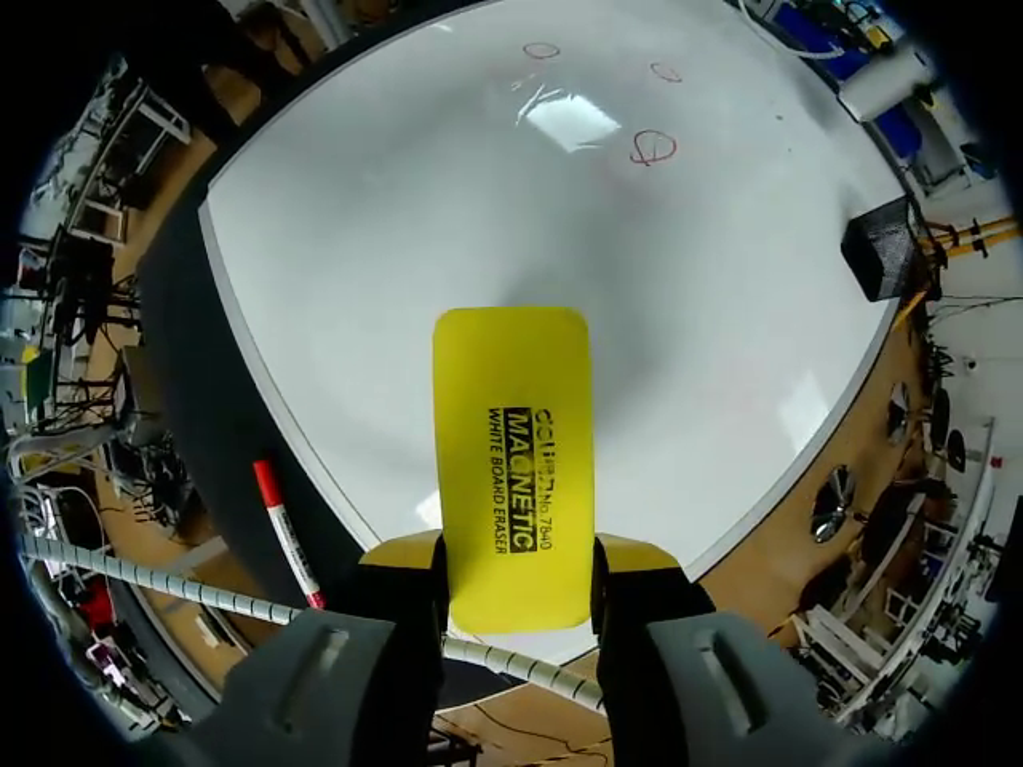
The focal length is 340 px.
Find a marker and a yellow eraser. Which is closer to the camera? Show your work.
Marker: at (264, 472), depth ≈ 20.1 cm
Yellow eraser: at (513, 400), depth ≈ 9.3 cm
Compare the depths: 9.3 < 20.1
Answer: yellow eraser
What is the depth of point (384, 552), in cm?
8.1
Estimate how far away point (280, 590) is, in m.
0.213
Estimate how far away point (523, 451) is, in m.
0.092
